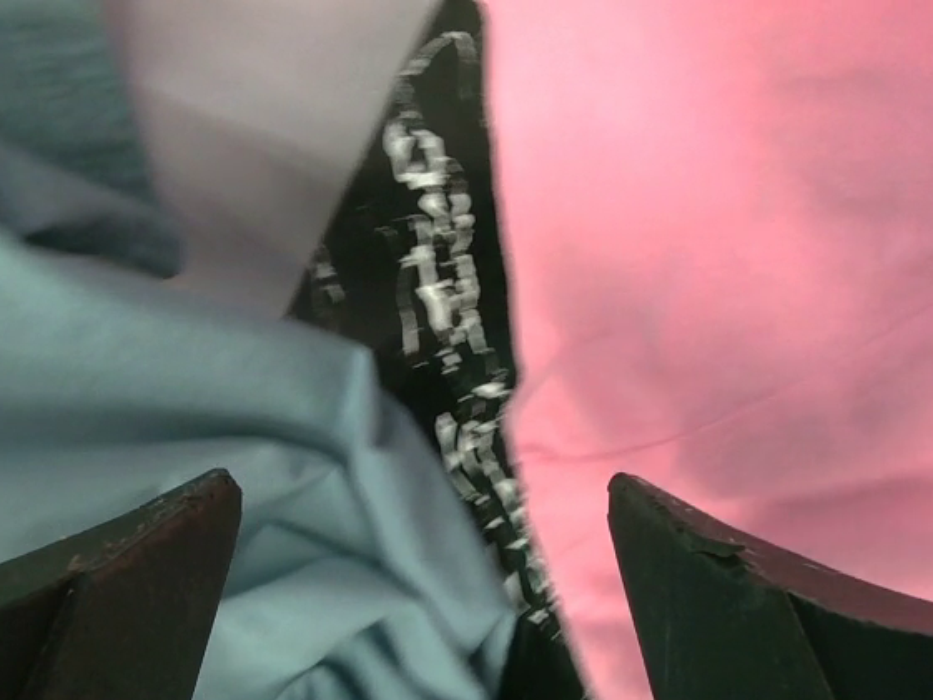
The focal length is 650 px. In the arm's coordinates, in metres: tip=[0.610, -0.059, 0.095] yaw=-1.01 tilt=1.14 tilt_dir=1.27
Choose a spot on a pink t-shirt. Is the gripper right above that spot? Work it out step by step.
Pink t-shirt: pixel (730, 175)
Where the gripper would land: (606, 461)
Error right in the image: about 0.032 m
Error up in the image: about 0.074 m
Image right, in the arm's axes = (cos(yaw), sin(yaw)) = (cos(-1.01), sin(-1.01)) = (0.532, -0.847)
Image up, in the arm's axes = (-sin(yaw), cos(yaw)) = (0.847, 0.532)
Move = error right * image right + error up * image up = 0.032 * (0.532, -0.847) + 0.074 * (0.847, 0.532) = (0.080, 0.012) m
New position = tip + move = (0.610, -0.059) + (0.080, 0.012) = (0.690, -0.047) m
Distance to move = sqrt(0.080^2 + 0.012^2) = 0.081 m
Lined up (within 0.02 m)? 0.081 >= 0.02, so no
